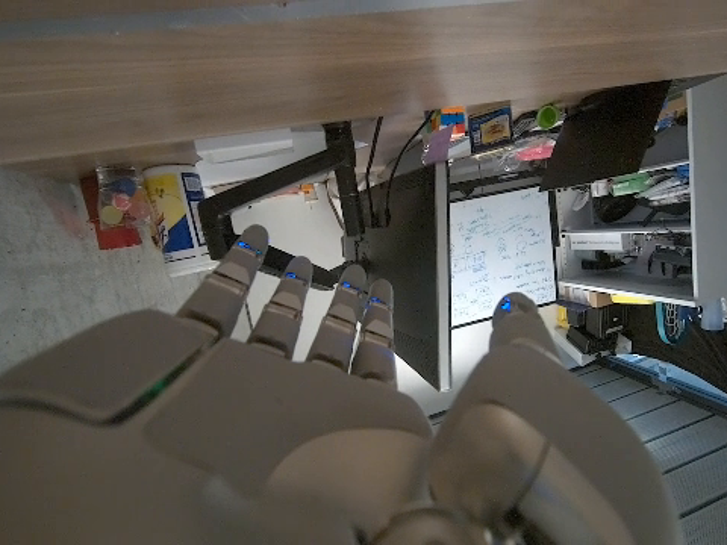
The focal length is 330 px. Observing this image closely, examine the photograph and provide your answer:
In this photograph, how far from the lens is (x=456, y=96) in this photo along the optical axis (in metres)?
0.491

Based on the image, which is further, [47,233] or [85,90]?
[47,233]

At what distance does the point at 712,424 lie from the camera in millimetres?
1698

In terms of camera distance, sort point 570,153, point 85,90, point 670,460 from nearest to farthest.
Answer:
point 85,90 < point 570,153 < point 670,460

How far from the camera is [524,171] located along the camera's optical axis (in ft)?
6.766

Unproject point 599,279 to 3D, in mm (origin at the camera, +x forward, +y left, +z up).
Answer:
(1992, -1480, -40)

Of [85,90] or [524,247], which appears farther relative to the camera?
[524,247]

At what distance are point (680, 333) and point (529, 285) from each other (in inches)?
31.90

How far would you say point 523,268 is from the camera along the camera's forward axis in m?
2.128

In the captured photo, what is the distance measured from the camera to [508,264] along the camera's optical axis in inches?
83.19

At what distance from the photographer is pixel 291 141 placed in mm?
551

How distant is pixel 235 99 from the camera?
0.383 metres

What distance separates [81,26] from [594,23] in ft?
1.473

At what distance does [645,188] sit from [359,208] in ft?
6.175

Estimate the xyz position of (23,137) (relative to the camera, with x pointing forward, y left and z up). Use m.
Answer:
(0.395, 0.363, 0.134)

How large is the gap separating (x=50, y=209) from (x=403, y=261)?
66.4 cm

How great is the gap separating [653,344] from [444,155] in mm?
2192

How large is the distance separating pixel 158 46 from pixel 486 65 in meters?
0.342

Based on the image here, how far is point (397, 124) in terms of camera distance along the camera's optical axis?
64.7cm

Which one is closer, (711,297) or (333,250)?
(711,297)

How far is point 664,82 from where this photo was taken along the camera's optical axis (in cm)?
63.2

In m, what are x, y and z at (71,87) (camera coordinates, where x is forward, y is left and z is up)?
(0.310, 0.246, 0.145)

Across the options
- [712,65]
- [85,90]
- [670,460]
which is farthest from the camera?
[670,460]
